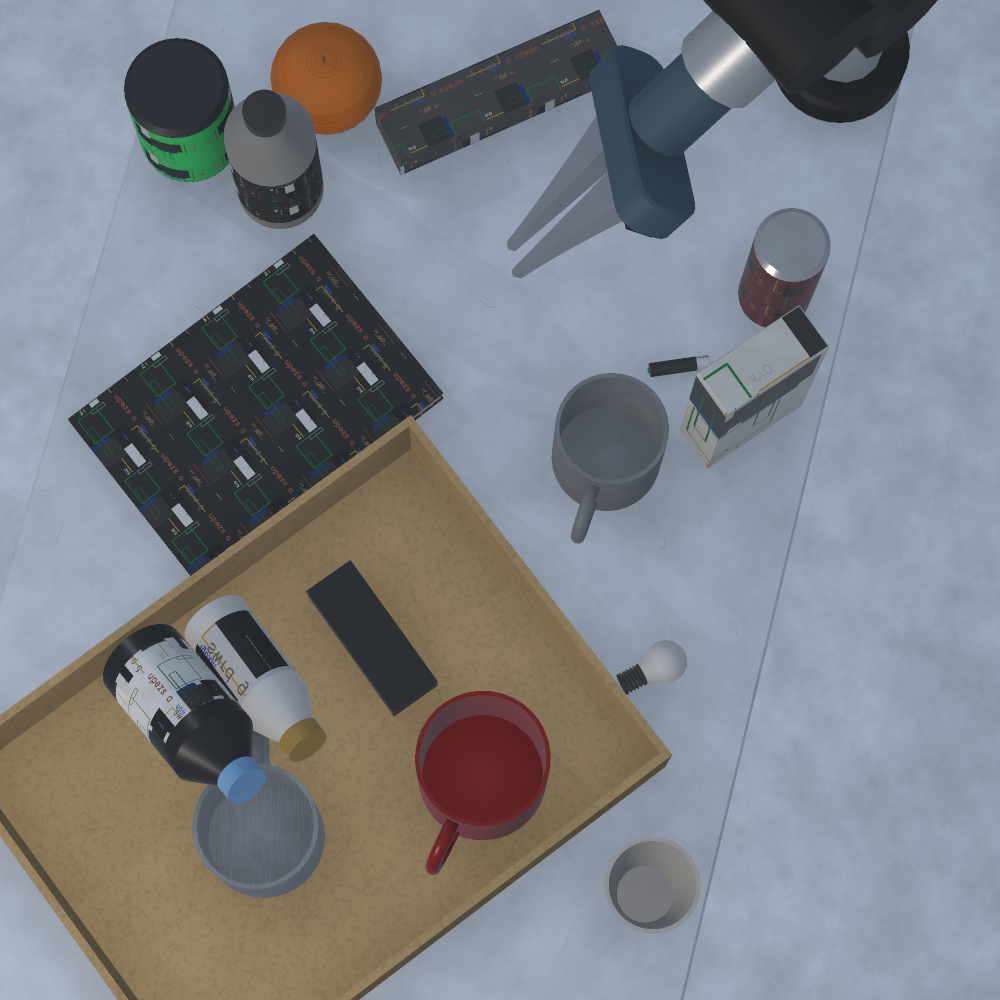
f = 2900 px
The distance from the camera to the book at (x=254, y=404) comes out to 2.10 metres.
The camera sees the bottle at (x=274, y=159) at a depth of 2.01 metres.
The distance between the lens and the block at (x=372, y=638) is 2.05 metres.
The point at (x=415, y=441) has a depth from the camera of 2.06 metres.
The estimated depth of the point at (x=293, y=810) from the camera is 2.05 metres.
